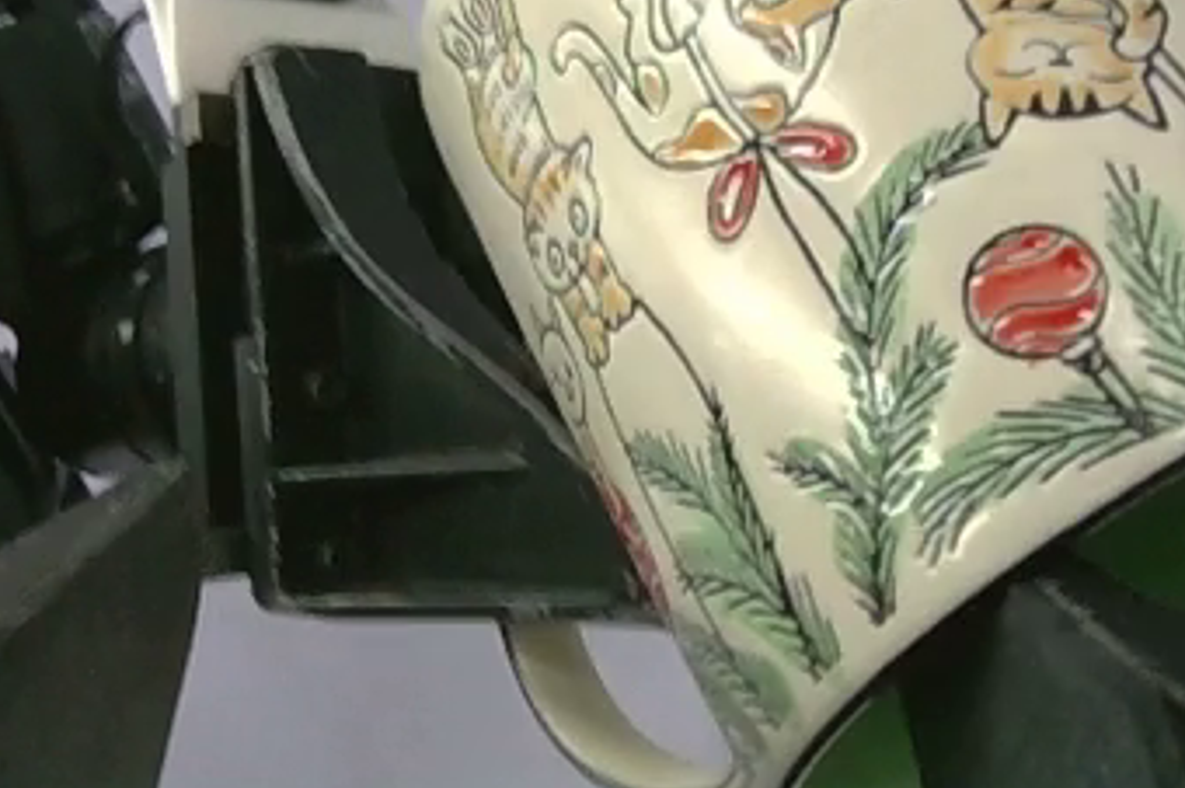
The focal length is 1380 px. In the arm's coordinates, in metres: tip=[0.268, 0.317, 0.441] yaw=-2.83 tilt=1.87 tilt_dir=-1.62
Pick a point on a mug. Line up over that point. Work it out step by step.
Mug: at (949, 207)
Going straight down, the gripper lands at: (634, 569)
Error right in the picture ≈ 0.052 m
Error up in the picture ≈ -0.011 m (measured in the arm's xy plane; from this camera angle, the point appears above the landing spot)
Picture right, in the arm's axes = (cos(yaw), sin(yaw)) = (cos(-2.83), sin(-2.83)) = (-0.952, -0.307)
Picture up, in the arm's axes = (-sin(yaw), cos(yaw)) = (0.307, -0.952)
Move = error right × picture right + error up × picture up = 0.052 × (-0.952, -0.307) + (-0.011) × (0.307, -0.952) = (-0.053, -0.005) m
Goal = tip + move = (0.268, 0.317) + (-0.053, -0.005) = (0.215, 0.312) m
Distance to move = √((-0.053)² + (-0.005)²) = 0.053 m
Already lined up (within 0.02 m)? 0.053 ≥ 0.02, so no
